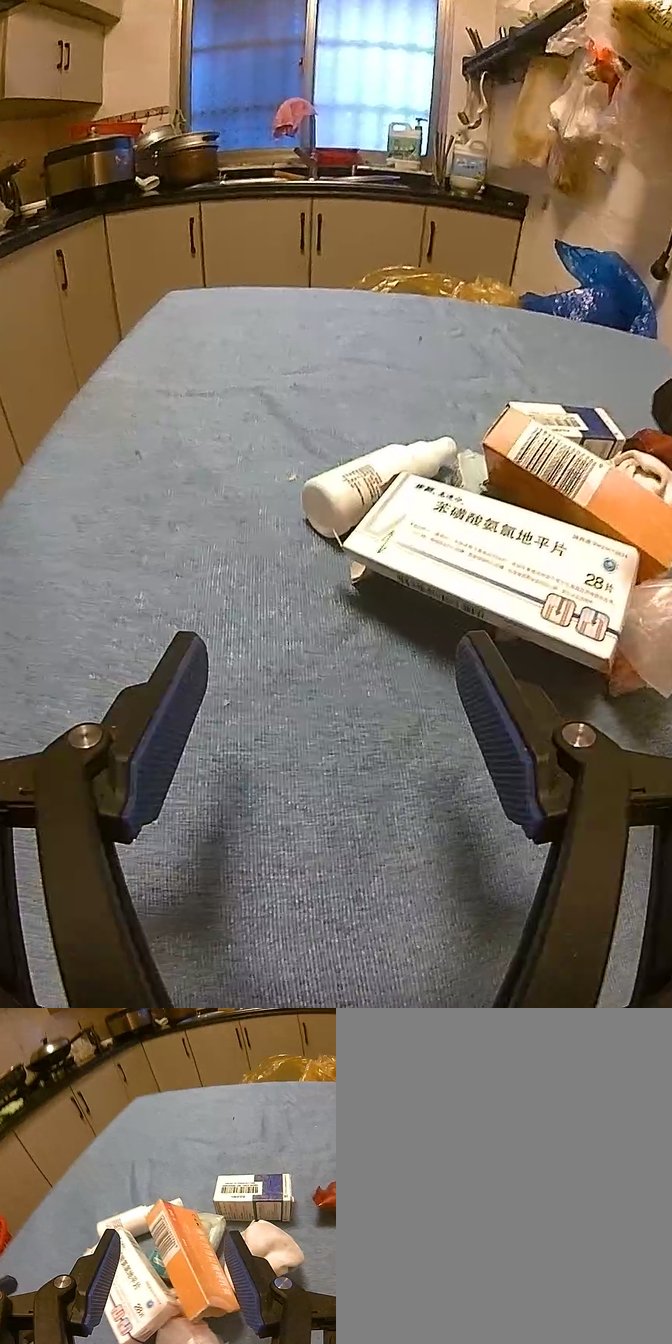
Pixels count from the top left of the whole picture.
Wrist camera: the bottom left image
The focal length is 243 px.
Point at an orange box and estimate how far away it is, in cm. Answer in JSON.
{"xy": [191, 1258], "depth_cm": 15.3}
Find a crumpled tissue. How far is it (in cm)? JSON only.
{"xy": [274, 1248], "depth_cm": 15.4}
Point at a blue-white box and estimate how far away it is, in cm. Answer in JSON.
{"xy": [254, 1197], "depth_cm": 21.5}
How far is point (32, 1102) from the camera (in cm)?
92.3
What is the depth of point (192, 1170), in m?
0.328
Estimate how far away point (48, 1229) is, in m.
0.322
